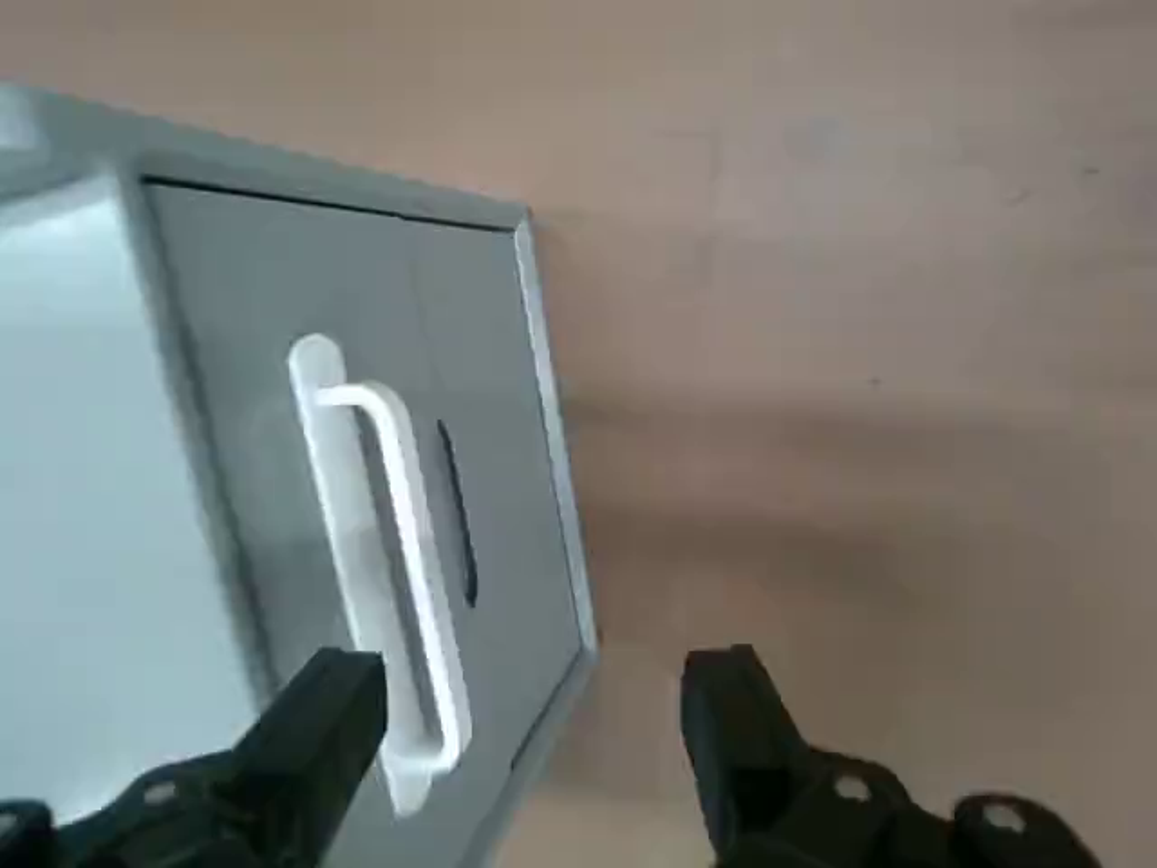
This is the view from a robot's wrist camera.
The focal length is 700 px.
gripper opening for the white handle (millimetres): 39
the white handle estimated length (millimetres): 180
the white handle depth from viewpoint (millimetres): 289
